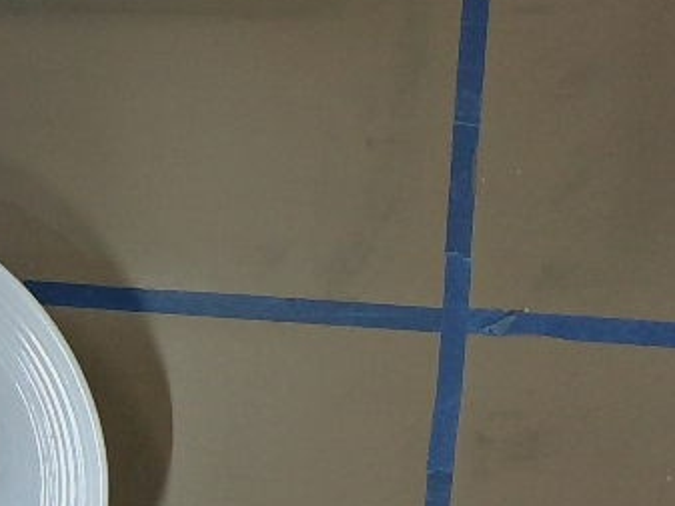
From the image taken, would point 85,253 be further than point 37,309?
Yes

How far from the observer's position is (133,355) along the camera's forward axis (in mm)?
374

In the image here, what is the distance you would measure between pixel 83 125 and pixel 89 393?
0.343 ft

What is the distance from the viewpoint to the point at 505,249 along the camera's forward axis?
1.177 ft

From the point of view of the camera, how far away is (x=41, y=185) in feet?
1.199

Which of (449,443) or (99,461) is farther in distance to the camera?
(449,443)

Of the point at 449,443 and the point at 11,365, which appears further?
the point at 449,443

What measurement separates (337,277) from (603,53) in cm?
13.1

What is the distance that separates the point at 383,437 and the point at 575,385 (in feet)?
0.257

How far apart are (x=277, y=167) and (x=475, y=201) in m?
0.078

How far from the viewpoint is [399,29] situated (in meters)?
0.349

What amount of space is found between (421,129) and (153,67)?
106 millimetres

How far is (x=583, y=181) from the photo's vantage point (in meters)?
0.353

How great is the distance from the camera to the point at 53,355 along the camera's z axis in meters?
0.343

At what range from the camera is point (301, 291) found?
366mm

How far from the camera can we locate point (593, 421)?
0.367 metres

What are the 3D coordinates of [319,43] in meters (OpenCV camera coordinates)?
(-0.007, -0.080, 0.351)

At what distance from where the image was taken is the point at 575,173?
0.353 metres

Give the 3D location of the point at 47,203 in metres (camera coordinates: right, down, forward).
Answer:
(-0.116, -0.020, 0.366)

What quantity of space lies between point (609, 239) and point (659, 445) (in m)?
0.084

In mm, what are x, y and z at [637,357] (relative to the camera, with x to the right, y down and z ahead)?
(116, 40, 362)
